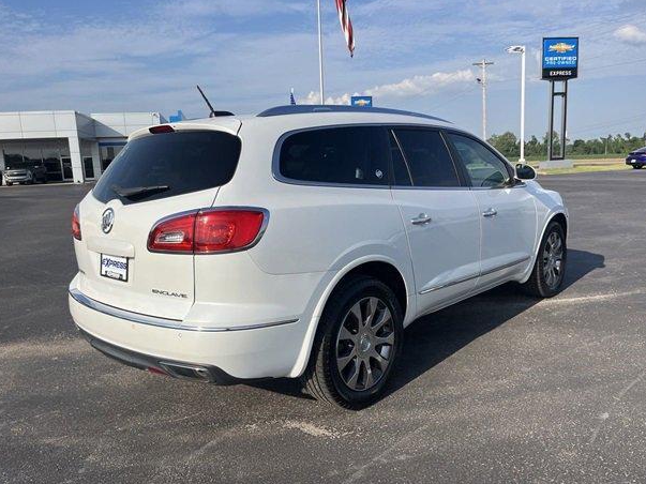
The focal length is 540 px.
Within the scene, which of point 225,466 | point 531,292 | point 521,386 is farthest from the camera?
point 531,292

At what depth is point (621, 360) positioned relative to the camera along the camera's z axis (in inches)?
158

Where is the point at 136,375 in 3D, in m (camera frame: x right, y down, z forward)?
(-1.39, 1.00, 4.03)

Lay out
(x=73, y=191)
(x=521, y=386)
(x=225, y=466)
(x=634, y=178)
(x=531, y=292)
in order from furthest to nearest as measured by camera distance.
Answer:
1. (x=73, y=191)
2. (x=634, y=178)
3. (x=531, y=292)
4. (x=521, y=386)
5. (x=225, y=466)

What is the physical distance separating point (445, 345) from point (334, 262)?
178 cm

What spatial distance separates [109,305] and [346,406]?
156cm

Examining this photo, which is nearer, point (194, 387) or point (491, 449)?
point (491, 449)

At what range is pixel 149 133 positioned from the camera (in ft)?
11.4

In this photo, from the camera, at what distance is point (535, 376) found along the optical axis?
3.79m

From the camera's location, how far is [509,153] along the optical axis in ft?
247

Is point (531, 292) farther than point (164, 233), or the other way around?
point (531, 292)

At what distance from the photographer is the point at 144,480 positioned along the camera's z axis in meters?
2.74

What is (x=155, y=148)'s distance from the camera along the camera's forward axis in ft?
10.9

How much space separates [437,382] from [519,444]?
850 mm

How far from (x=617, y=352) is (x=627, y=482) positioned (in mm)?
1778

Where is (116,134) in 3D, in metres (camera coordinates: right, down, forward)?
(-20.24, -10.53, 52.91)

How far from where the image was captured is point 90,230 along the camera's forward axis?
3393 mm

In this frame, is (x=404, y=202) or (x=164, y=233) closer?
(x=164, y=233)

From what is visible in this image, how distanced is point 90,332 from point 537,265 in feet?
13.7

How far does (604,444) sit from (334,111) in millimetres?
2527

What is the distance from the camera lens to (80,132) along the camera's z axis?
47.1 m

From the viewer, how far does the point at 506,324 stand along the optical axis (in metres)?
4.89

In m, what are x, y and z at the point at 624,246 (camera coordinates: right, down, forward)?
(4.63, 0.07, 8.36)
